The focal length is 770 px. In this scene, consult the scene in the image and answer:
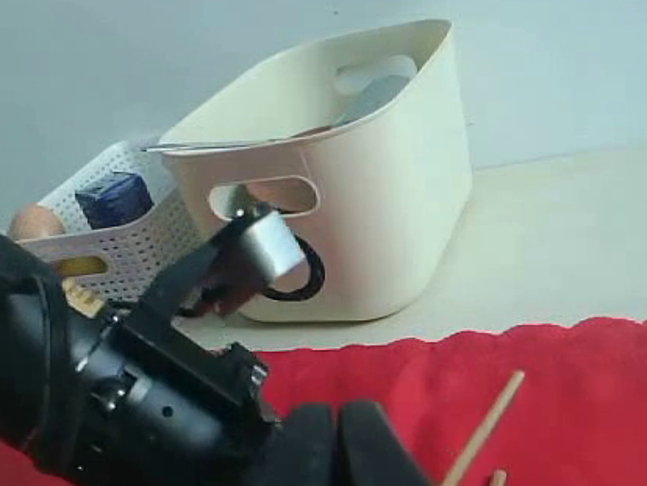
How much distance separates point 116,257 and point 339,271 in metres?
0.186

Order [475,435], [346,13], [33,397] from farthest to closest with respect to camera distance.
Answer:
[346,13], [475,435], [33,397]

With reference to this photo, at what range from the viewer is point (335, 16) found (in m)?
0.658

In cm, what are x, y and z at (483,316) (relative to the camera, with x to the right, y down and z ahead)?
(10.4, 4.8, 50.1)

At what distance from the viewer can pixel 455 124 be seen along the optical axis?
60.1 centimetres

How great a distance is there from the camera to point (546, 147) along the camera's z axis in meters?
0.675

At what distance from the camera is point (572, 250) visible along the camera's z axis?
1.777 feet

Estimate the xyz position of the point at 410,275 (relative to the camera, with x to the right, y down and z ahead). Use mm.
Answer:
(60, 23, 531)

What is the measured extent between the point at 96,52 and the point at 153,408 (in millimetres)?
553

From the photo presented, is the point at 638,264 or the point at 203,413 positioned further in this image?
the point at 638,264

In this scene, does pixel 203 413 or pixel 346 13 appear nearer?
pixel 203 413

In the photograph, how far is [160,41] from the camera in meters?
0.710

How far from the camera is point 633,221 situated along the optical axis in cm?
55.5

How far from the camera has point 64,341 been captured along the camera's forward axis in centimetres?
25.5

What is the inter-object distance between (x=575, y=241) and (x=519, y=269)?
0.049 metres

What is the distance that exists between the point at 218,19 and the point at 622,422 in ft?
1.587

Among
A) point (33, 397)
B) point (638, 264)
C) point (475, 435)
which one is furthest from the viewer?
point (638, 264)

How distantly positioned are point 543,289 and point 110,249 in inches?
12.52

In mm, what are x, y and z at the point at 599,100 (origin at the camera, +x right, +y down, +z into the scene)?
(228, -118, 643)

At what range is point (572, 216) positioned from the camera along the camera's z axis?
58.2 centimetres

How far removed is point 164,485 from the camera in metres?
0.259

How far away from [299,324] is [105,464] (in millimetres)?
302

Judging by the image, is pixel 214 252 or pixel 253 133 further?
pixel 253 133
